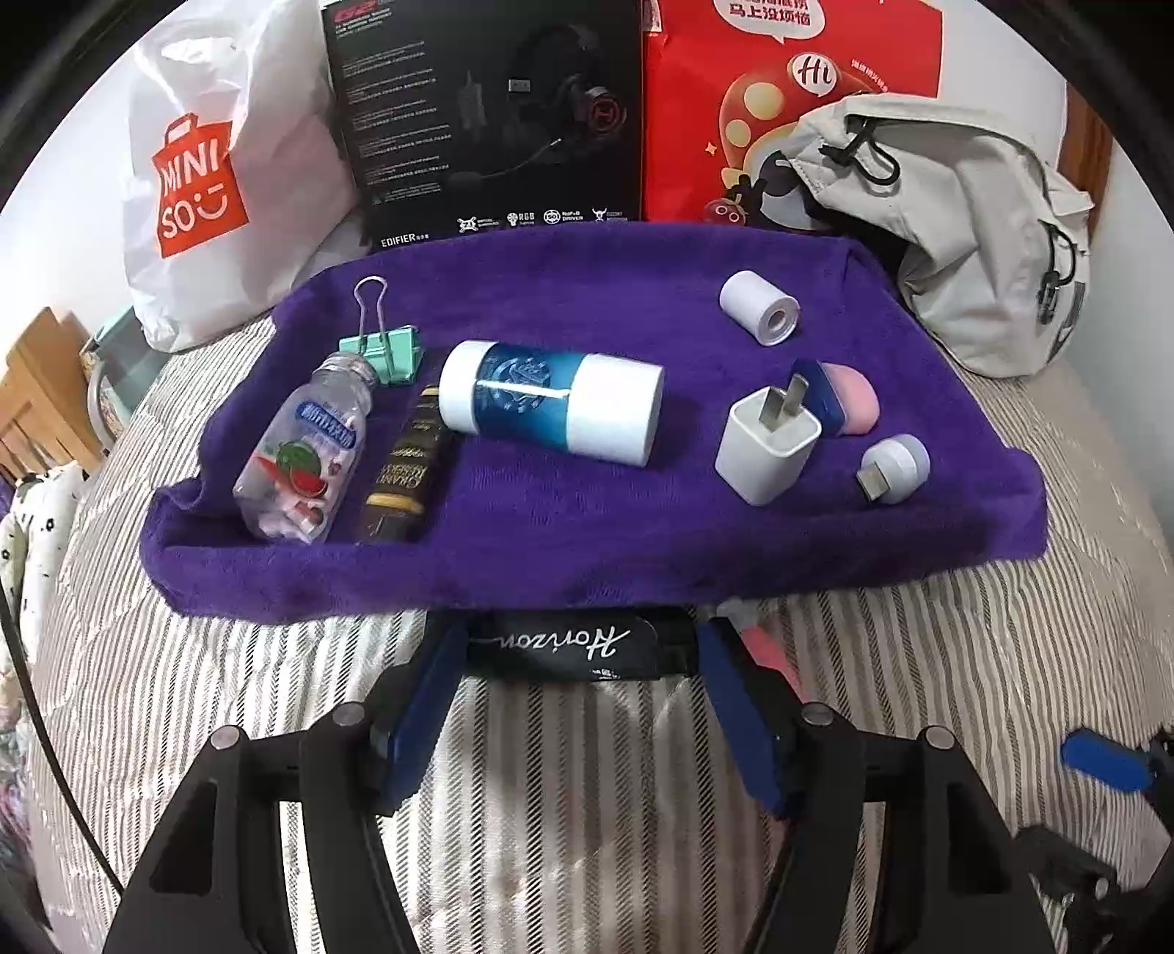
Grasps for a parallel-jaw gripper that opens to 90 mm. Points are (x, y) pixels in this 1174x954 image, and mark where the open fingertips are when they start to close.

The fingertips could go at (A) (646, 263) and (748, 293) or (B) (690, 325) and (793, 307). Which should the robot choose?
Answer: B

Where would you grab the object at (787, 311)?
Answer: [[698, 302], [813, 335]]

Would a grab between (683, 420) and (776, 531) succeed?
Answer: No

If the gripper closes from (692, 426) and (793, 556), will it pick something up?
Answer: No

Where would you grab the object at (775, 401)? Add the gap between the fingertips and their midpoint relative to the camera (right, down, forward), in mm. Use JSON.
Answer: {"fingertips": [[726, 410], [800, 500]], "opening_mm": 44, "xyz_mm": [63, -20, 146]}

